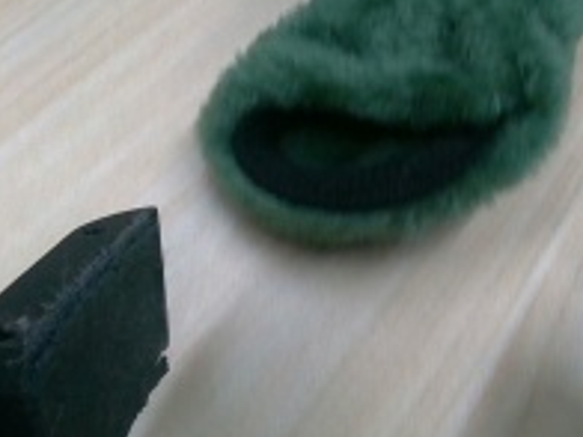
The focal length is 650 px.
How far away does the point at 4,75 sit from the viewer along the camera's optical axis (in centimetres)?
14.4

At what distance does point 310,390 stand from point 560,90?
0.07 m

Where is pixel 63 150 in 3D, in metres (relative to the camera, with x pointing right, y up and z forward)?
(-0.045, 0.014, 0.135)

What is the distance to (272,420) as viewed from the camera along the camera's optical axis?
10.9 centimetres

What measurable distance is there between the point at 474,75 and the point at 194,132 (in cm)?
5.9

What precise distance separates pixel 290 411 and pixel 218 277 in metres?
0.03

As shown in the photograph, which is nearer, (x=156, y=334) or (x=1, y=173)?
(x=156, y=334)

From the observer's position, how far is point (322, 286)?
0.12 meters

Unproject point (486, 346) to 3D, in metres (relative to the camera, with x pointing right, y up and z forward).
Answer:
(0.035, -0.023, 0.113)

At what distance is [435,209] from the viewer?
11.0 cm

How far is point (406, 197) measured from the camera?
0.11 m

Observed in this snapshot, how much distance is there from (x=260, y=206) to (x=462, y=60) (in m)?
0.04

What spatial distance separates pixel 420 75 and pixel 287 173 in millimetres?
30

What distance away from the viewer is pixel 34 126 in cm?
13.8

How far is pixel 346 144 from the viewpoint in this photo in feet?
0.39

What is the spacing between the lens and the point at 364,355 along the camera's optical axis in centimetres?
11.3

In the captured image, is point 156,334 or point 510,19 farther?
point 510,19

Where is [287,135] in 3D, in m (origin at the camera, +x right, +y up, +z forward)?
(-0.001, 0.016, 0.120)

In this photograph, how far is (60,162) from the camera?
5.27 inches

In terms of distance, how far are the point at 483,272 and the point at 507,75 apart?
3.7cm

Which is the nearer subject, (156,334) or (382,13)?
(156,334)
